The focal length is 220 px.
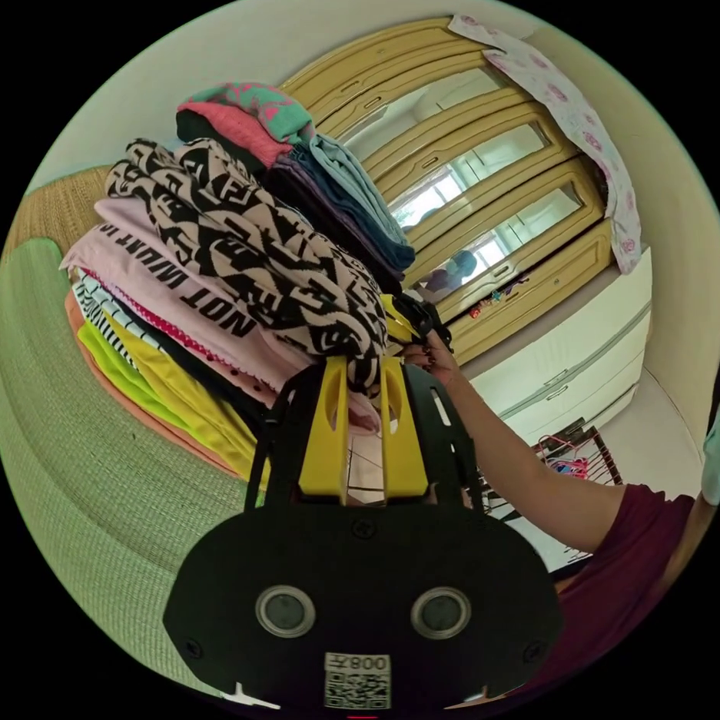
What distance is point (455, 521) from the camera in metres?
0.045

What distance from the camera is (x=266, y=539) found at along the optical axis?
0.041 metres

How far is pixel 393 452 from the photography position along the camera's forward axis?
72mm

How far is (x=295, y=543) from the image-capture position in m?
0.041

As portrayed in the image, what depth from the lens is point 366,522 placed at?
4.7 cm

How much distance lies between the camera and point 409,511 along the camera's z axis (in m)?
0.049

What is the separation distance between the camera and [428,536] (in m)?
0.042

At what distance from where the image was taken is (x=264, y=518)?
4.6cm

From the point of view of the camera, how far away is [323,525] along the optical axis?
0.046 meters
